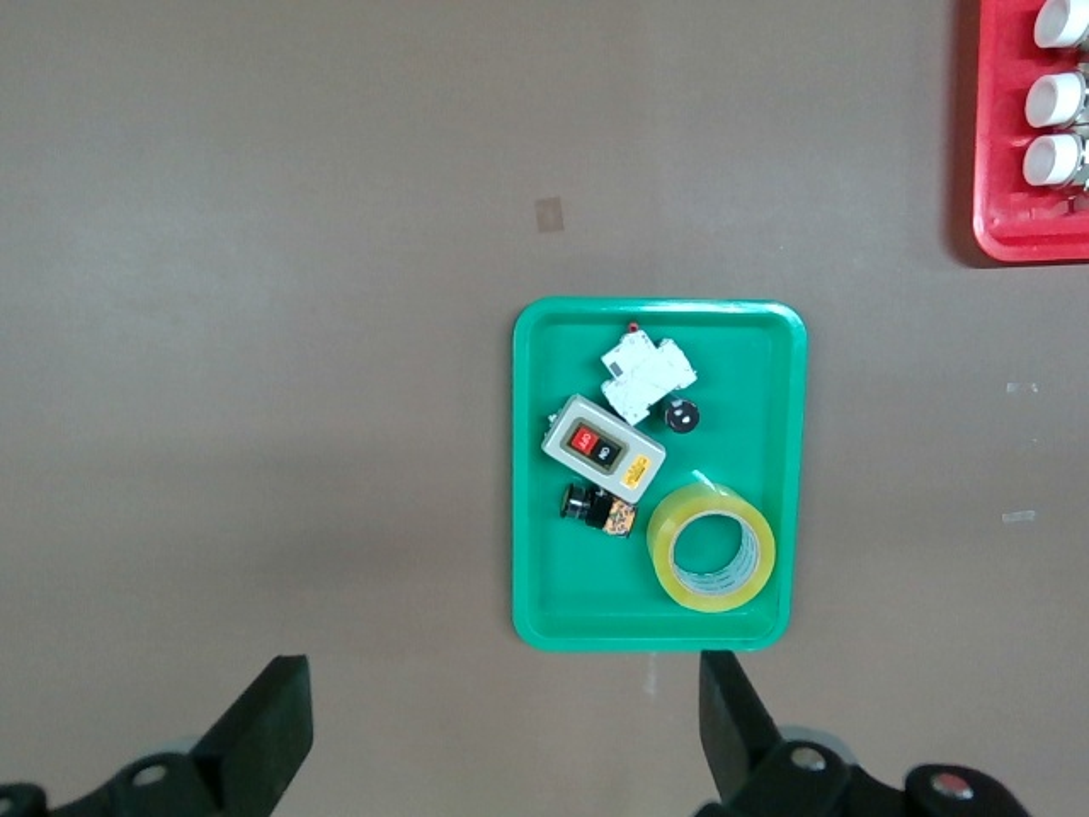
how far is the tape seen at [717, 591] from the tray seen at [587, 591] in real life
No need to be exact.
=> 12cm
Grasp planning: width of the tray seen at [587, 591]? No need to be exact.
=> 26cm
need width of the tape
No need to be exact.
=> 11cm
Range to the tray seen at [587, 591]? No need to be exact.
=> 65cm
